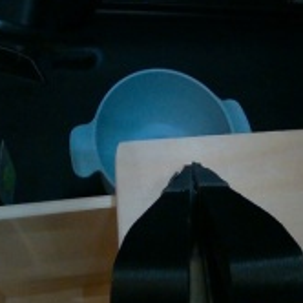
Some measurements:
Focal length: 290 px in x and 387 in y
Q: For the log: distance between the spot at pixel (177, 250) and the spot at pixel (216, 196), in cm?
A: Approximately 3.4 cm
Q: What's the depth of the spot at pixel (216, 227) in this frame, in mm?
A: Approximately 89 mm
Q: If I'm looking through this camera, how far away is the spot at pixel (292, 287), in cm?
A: Approximately 6.8 cm
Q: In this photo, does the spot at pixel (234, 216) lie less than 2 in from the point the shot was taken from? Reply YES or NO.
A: NO
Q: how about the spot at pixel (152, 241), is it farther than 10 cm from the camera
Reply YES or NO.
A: NO
